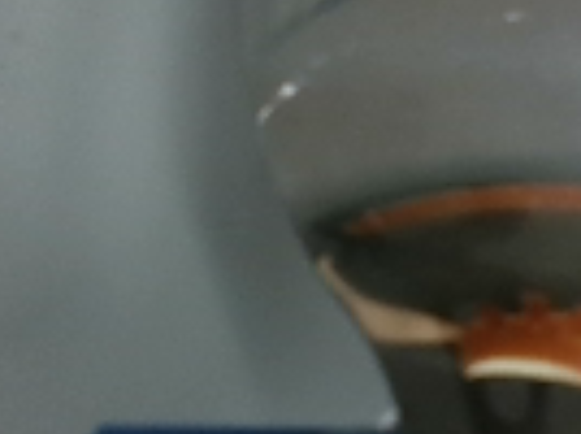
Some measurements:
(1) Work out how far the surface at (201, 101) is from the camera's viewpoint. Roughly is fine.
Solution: 15 cm.
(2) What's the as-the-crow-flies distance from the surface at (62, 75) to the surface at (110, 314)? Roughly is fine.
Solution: 3 cm.
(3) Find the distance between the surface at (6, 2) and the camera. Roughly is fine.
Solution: 15 cm.
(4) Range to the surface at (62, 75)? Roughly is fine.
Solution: 15 cm.
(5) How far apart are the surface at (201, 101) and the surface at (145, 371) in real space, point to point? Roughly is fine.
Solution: 3 cm.
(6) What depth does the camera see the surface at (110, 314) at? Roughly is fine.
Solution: 14 cm.
